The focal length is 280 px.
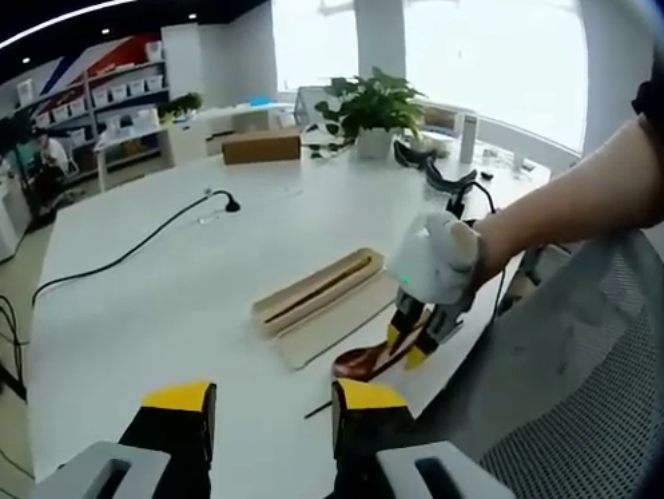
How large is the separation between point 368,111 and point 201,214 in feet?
2.30

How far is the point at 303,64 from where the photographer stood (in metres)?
3.48

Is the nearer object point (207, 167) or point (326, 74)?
point (207, 167)

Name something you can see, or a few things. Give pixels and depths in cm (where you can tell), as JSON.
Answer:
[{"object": "potted plant", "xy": [374, 103], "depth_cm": 94.7}, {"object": "black cable", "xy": [134, 250]}, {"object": "case", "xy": [321, 288], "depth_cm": 43.4}, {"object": "cardboard box", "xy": [261, 147], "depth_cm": 100.4}, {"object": "spoon", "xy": [361, 361], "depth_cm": 32.2}]

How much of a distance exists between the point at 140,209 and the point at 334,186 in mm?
592

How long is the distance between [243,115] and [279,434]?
406.8cm

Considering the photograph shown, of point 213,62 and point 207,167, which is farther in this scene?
point 213,62

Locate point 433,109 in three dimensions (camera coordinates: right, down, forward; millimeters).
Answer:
(844, -1095, 1950)

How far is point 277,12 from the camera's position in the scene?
329.3cm

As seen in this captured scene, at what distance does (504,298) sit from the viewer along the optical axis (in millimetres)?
450

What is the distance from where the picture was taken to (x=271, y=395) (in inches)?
11.52

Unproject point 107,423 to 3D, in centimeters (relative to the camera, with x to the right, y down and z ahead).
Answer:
(-26.1, 21.5, 21.1)

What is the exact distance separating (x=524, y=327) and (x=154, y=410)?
484 millimetres

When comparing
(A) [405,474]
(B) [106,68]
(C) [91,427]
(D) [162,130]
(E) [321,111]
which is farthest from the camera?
(B) [106,68]

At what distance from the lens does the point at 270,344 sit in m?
0.35

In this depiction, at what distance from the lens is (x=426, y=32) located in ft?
6.71

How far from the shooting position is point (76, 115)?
308.5 cm

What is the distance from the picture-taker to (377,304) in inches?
16.75
